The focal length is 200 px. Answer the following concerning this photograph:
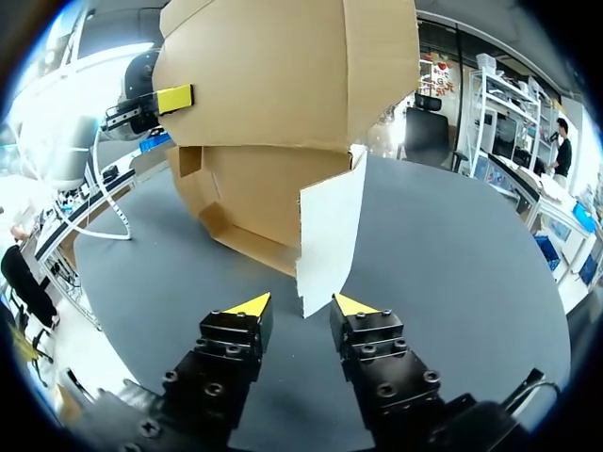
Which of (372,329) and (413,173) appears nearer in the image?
(372,329)

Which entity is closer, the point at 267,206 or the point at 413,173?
the point at 267,206

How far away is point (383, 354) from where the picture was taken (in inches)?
2.54

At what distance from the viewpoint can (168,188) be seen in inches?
18.15

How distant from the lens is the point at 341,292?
0.624ft

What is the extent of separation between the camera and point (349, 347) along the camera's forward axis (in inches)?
2.83

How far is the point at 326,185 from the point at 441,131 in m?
1.99

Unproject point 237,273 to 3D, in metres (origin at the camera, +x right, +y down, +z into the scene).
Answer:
(-0.076, 0.054, 0.216)

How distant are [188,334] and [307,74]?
23.1 centimetres

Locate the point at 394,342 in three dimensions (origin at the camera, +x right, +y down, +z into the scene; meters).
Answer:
(0.038, 0.048, 0.066)

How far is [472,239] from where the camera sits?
0.23 m

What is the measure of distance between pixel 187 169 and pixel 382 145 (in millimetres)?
3958

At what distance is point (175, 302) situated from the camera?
0.18 metres

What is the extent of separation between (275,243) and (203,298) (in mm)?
113

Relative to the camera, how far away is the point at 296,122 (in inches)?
4.31

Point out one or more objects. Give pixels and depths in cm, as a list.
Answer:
- box (284,85): 9.7 cm

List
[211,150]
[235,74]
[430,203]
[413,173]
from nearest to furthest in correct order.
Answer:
[235,74]
[211,150]
[430,203]
[413,173]

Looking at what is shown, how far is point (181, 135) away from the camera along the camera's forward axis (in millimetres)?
165
